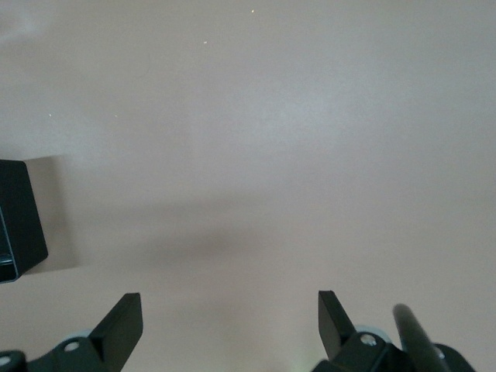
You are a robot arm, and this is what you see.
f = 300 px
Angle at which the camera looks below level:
83 deg
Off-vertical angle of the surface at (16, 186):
9 deg
